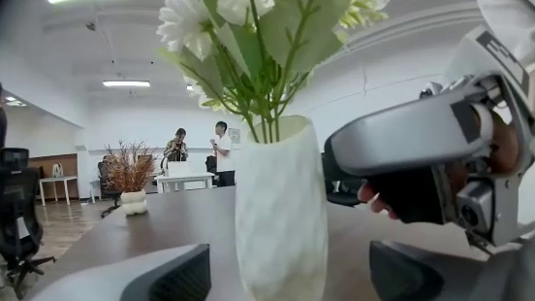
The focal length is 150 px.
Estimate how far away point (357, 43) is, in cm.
170.4
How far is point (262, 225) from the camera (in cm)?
8.5
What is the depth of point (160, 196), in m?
0.663
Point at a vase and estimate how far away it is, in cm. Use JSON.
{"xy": [282, 239], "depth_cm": 8.4}
